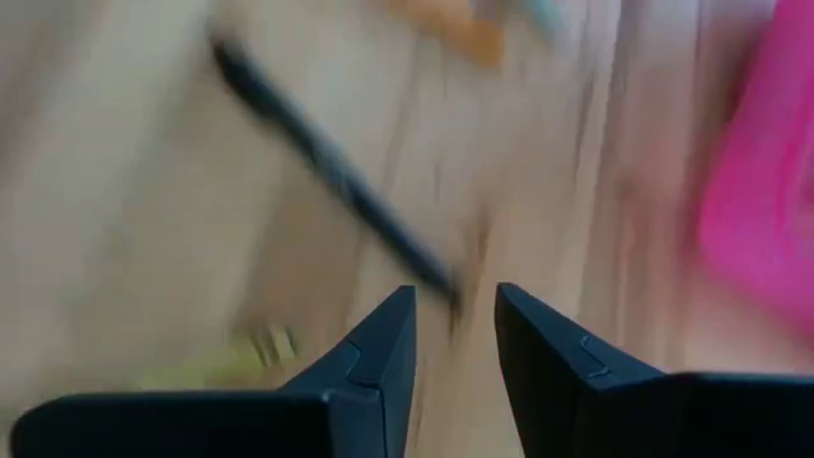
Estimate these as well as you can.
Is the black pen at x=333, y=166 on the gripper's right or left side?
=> left
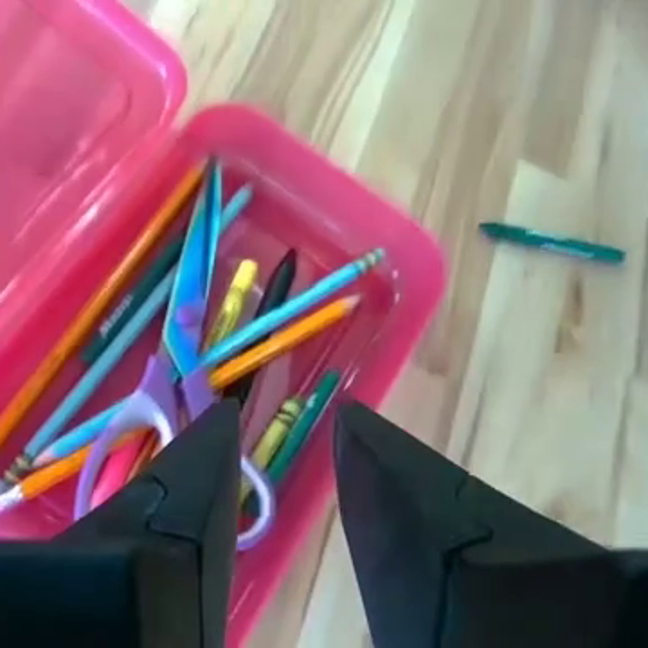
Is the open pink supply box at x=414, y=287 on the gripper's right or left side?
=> right
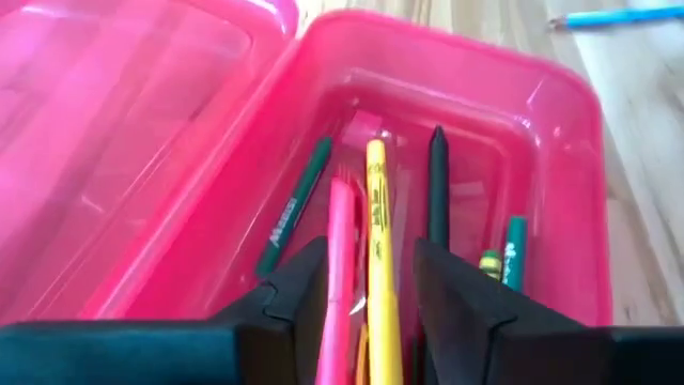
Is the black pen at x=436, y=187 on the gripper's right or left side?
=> right
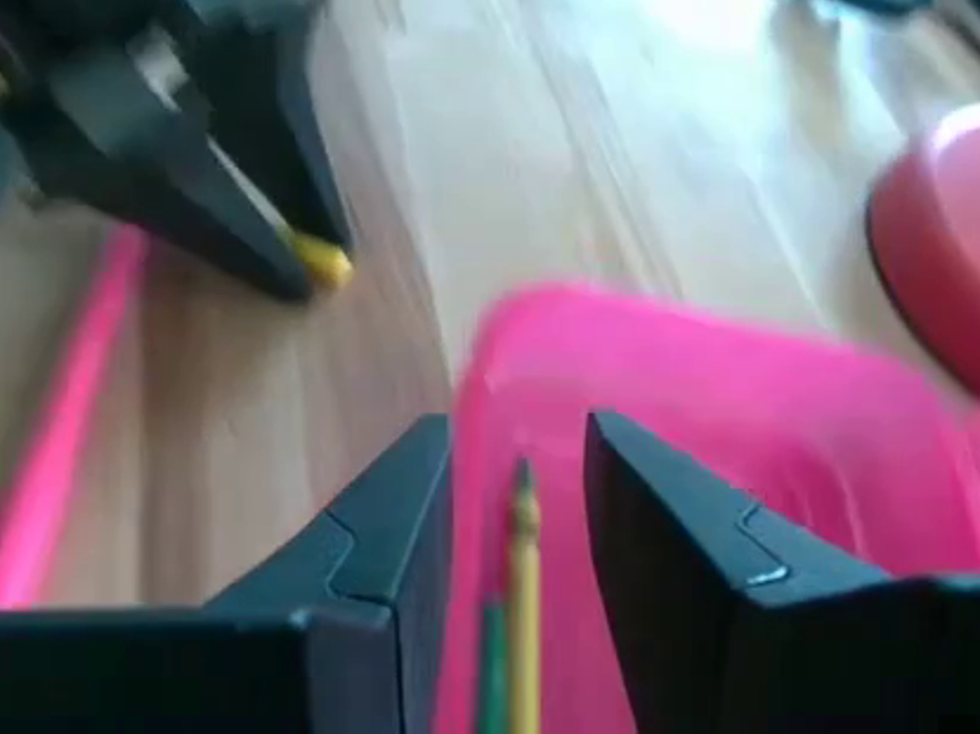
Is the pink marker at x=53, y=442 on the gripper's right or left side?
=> left
